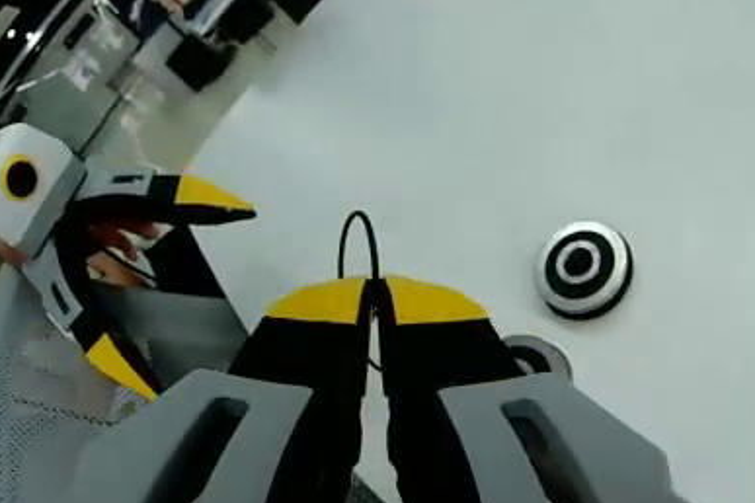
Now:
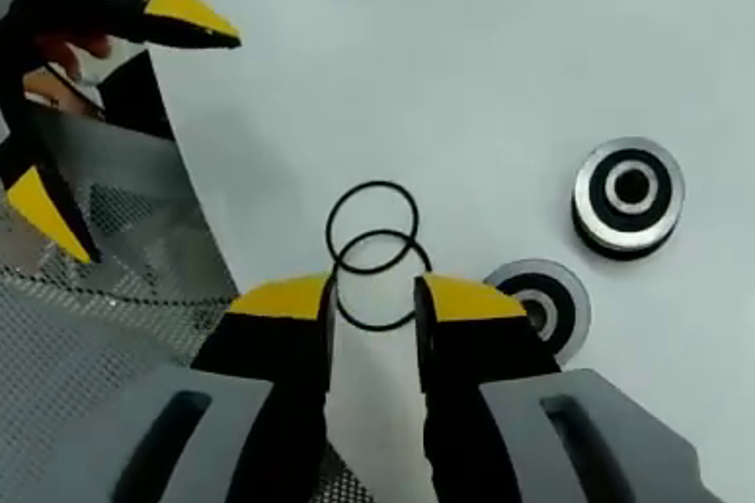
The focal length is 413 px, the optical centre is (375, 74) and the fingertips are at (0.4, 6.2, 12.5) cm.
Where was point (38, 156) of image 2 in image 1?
[108, 325]
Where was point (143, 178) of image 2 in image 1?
[204, 332]
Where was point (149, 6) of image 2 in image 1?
[177, 197]
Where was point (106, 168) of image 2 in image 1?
[169, 328]
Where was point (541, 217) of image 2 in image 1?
[515, 299]
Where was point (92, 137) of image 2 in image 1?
[153, 304]
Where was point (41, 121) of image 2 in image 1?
[107, 296]
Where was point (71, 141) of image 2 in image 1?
[134, 309]
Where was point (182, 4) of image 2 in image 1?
[203, 192]
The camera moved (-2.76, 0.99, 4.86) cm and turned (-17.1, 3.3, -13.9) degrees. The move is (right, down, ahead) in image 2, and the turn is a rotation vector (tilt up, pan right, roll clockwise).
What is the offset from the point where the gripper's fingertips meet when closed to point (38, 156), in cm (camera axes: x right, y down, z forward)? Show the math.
Same point in image 1: (108, 325)
Lens distortion: too large to triangulate
Depth by eye ≈ 13.7 cm
Right of the camera ≈ -15.2 cm
Down from the camera ≈ 3.7 cm
Offset = (right, down, depth) - fingertips = (-15.2, 3.7, 13.7) - (0.4, 6.2, 12.5) = (-15.6, -2.5, 1.2) cm
Between the fingers? no
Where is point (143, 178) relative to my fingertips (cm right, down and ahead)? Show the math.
Same point in image 1: (204, 332)
Lens distortion: too large to triangulate
Depth by eye ≈ 24.9 cm
Right of the camera ≈ -16.2 cm
Down from the camera ≈ 7.2 cm
Offset = (right, down, depth) - fingertips = (-16.2, 7.2, 24.9) - (0.4, 6.2, 12.5) = (-16.6, 1.0, 12.4) cm
Between the fingers? no
